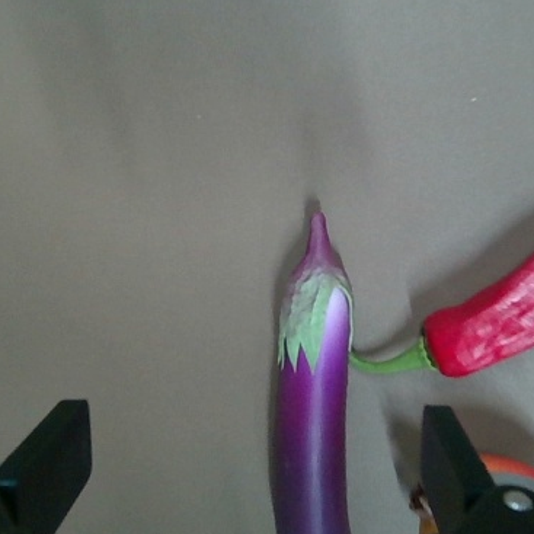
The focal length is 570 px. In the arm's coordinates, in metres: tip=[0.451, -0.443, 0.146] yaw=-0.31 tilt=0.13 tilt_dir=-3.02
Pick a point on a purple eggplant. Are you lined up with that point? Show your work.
Purple eggplant: pixel (315, 323)
Spot straight below the gripper: (299, 320)
Error right in the image ~ 0.008 m
Error up in the image ~ -0.001 m
Image right, in the arm's axes = (cos(yaw), sin(yaw)) = (cos(-0.31), sin(-0.31)) = (0.952, -0.305)
Image up, in the arm's axes = (-sin(yaw), cos(yaw)) = (0.305, 0.952)
Move = error right * image right + error up * image up = 0.008 * (0.952, -0.305) + (-0.001) * (0.305, 0.952) = (0.007, -0.003) m
Target = tip + move = (0.451, -0.443) + (0.007, -0.003) = (0.458, -0.446) m
Distance to move = sqrt(0.007**2 + (-0.003)**2) = 0.008 m
Lined up (within 0.02 m)? 0.008 < 0.02, so yes
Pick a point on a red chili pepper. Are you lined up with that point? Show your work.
Red chili pepper: pixel (525, 309)
Spot straight below the gripper: (299, 320)
Error right in the image ~ 0.108 m
Error up in the image ~ 0.004 m
Image right, in the arm's axes = (cos(yaw), sin(yaw)) = (cos(-0.31), sin(-0.31)) = (0.952, -0.305)
Image up, in the arm's axes = (-sin(yaw), cos(yaw)) = (0.305, 0.952)
Move = error right * image right + error up * image up = 0.108 * (0.952, -0.305) + 0.004 * (0.305, 0.952) = (0.104, -0.029) m
Target = tip + move = (0.451, -0.443) + (0.104, -0.029) = (0.555, -0.472) m
Distance to move = sqrt(0.104**2 + (-0.029)**2) = 0.108 m
Lined up (within 0.02 m)? 0.108 >= 0.02, so no
